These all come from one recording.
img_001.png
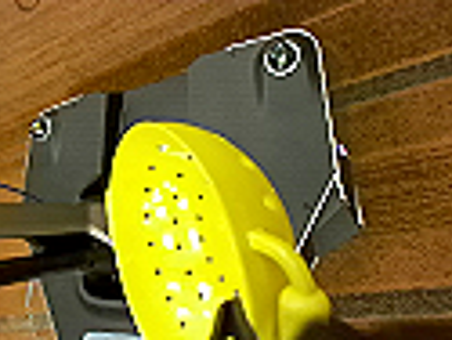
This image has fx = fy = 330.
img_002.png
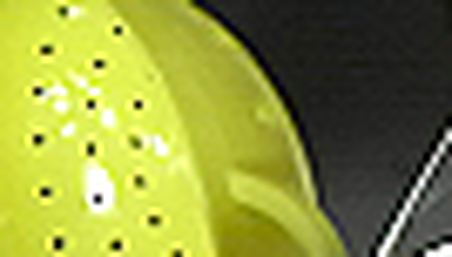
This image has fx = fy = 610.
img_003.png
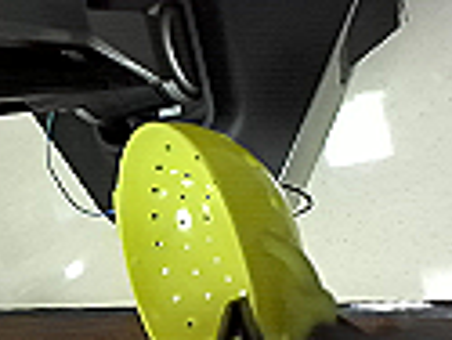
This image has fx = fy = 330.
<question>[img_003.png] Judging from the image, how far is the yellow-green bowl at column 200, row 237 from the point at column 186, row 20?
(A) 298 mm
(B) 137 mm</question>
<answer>A</answer>
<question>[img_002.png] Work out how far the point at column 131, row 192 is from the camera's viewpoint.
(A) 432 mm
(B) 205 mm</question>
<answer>B</answer>
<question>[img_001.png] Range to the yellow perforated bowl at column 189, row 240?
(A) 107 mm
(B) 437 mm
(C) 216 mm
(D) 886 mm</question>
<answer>C</answer>
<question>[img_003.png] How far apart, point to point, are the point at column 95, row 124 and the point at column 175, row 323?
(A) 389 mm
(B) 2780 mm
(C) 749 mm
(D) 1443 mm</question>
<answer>A</answer>
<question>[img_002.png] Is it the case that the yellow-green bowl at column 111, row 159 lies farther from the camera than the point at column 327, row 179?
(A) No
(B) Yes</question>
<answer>A</answer>
